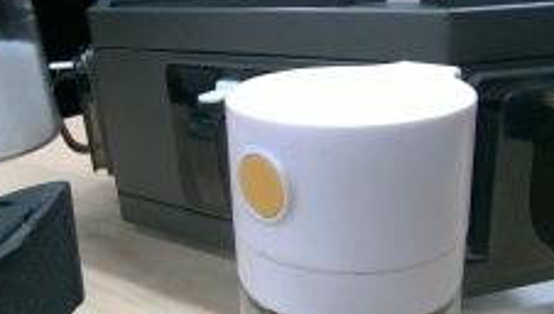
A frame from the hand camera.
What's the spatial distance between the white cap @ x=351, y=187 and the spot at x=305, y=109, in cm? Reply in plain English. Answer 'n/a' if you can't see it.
The 3D distance between the white cap @ x=351, y=187 and the spot at x=305, y=109 comes to 2.1 centimeters.

